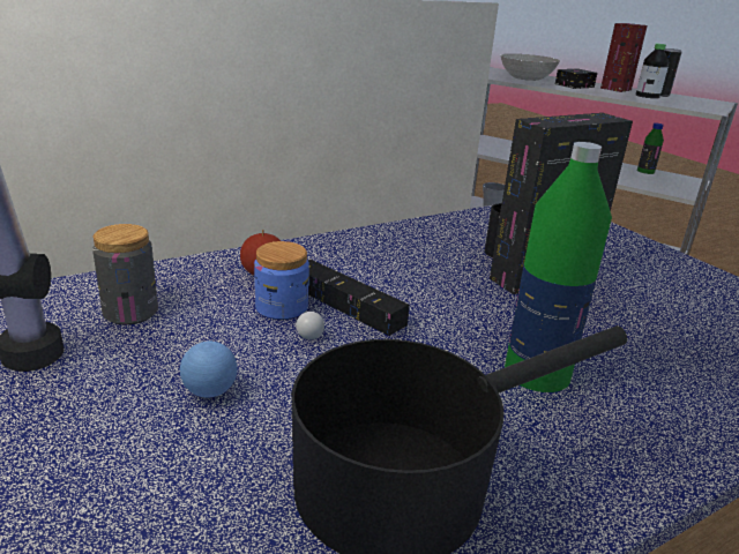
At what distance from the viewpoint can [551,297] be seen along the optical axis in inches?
29.25

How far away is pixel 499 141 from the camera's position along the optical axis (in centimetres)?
226.6

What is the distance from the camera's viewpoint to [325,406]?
0.674m

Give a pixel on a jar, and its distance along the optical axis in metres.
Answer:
(281, 281), 0.885 metres

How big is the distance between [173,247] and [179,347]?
0.605 meters

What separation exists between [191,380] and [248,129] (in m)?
0.793

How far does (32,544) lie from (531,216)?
2.544 ft

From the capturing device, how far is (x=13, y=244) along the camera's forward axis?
0.705m

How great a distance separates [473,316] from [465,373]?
32.4 cm

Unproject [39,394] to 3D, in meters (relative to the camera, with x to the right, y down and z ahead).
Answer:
(-0.390, 0.139, 0.736)

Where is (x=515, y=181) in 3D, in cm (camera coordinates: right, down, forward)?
(23.2, -15.1, 98.8)

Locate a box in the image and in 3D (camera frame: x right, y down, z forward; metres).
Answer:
[357, 299], at (-0.018, 0.033, 0.919)

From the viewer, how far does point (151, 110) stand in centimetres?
124.8

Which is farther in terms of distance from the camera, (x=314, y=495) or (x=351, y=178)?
(x=351, y=178)

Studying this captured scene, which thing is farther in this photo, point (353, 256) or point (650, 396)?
point (353, 256)

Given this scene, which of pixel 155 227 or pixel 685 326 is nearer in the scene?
pixel 685 326

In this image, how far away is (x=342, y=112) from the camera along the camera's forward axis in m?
1.471

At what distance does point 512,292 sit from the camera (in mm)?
1041

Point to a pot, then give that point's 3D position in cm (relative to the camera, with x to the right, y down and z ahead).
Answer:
[404,429], at (4.0, 17.5, 71.3)

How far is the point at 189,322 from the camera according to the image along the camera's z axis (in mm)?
899
